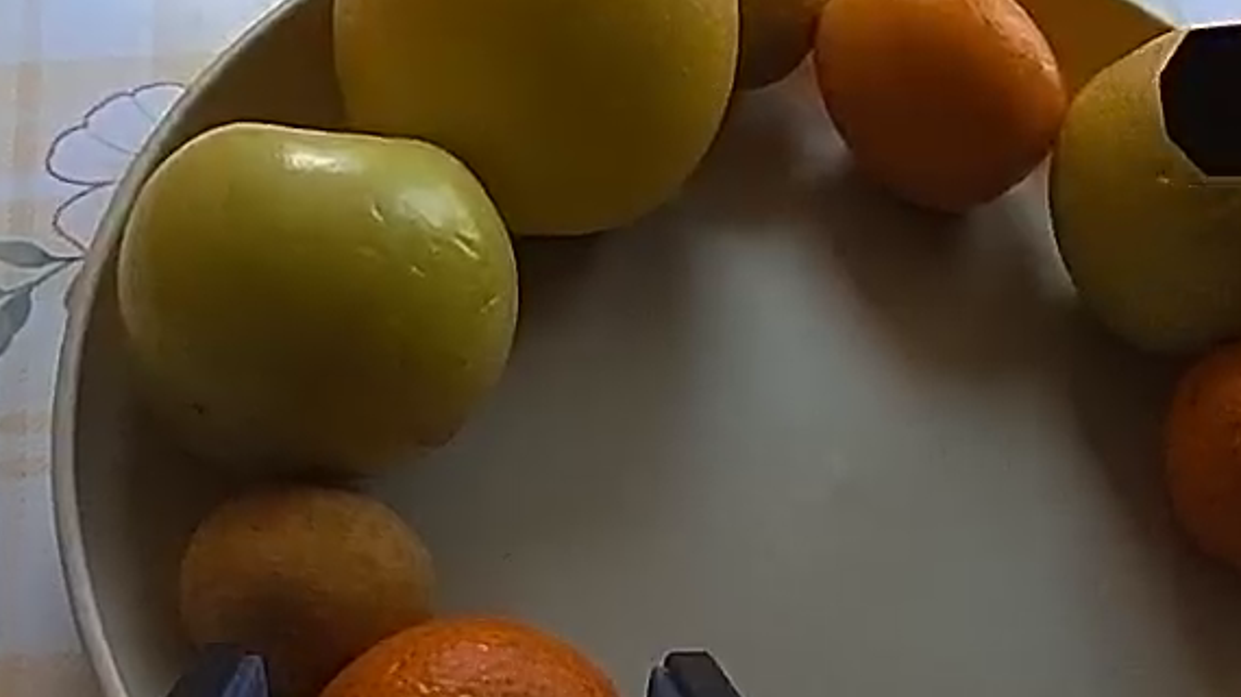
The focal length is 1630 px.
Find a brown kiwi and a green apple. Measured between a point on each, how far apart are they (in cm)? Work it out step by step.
Brown kiwi: at (305, 584), depth ≈ 17.9 cm
Green apple: at (316, 290), depth ≈ 18.2 cm
Gap across the image ≈ 3.3 cm
Depth gap = 18.2 - 17.9 = 0.3 cm
Straight-line distance = √(gap across the image² + depth gap²) = √(3.3² + 0.3²) = 3.3 cm
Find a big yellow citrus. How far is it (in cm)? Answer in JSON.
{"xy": [538, 14], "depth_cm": 20.2}
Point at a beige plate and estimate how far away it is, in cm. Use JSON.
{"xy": [828, 486], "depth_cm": 21.9}
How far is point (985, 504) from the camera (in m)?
0.218
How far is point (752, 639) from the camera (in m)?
0.205
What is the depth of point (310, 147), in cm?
19.0
